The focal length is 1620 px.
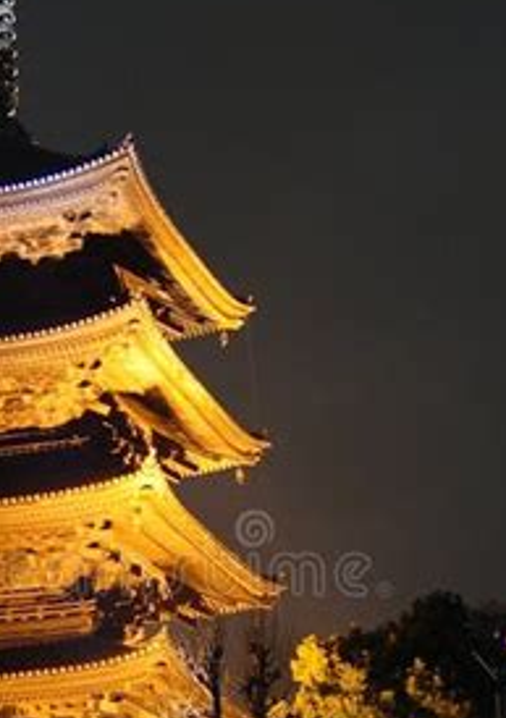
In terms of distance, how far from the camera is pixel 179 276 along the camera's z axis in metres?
42.2

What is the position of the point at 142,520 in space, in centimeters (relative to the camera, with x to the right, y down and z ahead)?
(-246, 359, 3593)

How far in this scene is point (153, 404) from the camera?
4070 cm

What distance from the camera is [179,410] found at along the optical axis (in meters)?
41.4

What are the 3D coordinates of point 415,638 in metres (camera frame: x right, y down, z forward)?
(4.68, 8.00, 46.14)

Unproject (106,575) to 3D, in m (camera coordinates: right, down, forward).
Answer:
(-3.33, 4.90, 36.39)

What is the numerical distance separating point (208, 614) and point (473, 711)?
7232mm

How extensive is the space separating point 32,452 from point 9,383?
1.95 m

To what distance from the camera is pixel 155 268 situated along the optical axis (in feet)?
136

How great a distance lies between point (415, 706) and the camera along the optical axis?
132 feet

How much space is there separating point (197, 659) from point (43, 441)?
20.2 feet

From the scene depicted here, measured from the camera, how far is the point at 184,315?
4442 cm

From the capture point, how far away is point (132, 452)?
3607 centimetres

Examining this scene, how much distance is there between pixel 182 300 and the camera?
43.5m

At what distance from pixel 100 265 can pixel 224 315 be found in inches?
230

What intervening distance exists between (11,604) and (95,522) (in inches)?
104

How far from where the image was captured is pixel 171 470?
4038cm
